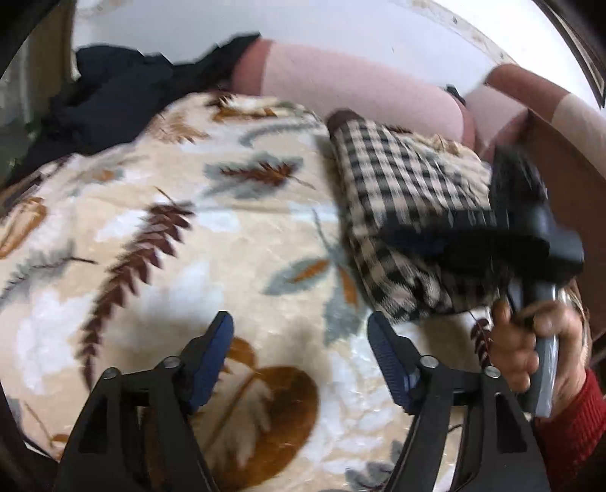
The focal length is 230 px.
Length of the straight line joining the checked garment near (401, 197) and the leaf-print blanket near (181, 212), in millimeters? Best guess: 252 millimeters.
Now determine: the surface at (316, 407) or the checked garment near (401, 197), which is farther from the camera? The farther one is the checked garment near (401, 197).
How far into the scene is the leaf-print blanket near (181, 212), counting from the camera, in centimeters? I'd estimate 23.8 centimeters.
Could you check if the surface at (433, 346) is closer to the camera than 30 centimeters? yes
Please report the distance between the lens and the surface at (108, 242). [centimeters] Estimated at 18.7 centimeters.
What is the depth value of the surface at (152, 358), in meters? It's about 0.143 meters away.
